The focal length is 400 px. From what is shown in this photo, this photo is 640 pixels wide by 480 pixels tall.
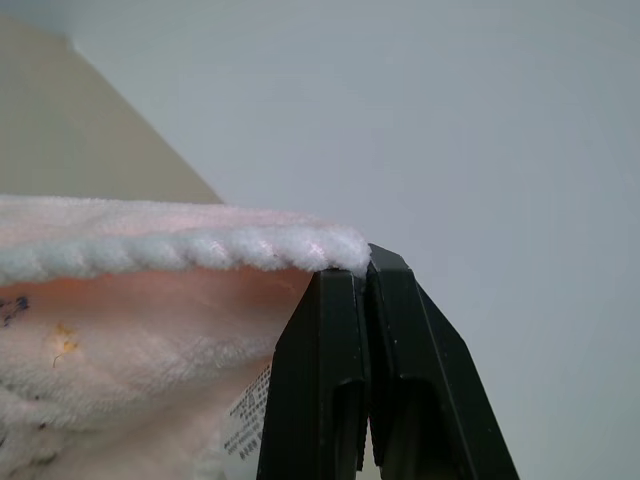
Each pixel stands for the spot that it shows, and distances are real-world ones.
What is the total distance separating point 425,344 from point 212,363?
0.061 metres

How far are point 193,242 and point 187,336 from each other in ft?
0.116

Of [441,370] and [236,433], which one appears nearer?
[441,370]

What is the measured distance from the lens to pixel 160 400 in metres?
0.111

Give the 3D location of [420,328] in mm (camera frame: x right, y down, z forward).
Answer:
(18, 15, 67)

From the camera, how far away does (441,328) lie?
0.225 feet

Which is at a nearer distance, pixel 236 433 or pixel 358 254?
pixel 358 254

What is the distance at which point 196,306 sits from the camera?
0.100 metres

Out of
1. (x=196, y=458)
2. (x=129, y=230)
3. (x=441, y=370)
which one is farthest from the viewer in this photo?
(x=196, y=458)

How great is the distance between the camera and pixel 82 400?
4.36 inches

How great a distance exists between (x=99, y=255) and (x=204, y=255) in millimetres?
24

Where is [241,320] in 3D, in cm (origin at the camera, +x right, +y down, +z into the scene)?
(-1.9, 2.1, 10.0)

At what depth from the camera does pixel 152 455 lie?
0.128 meters

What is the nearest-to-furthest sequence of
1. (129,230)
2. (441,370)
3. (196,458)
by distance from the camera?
(441,370), (129,230), (196,458)

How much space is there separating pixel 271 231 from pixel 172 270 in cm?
2.2

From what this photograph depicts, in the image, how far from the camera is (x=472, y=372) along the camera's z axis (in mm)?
64

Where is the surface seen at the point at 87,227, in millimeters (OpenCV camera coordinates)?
(-53, -2, 91)

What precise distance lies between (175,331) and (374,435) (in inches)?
2.28

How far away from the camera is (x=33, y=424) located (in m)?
0.115

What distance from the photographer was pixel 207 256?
7.8 centimetres

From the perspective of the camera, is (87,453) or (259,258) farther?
(87,453)

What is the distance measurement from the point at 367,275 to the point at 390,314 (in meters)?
0.013

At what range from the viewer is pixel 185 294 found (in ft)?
0.325
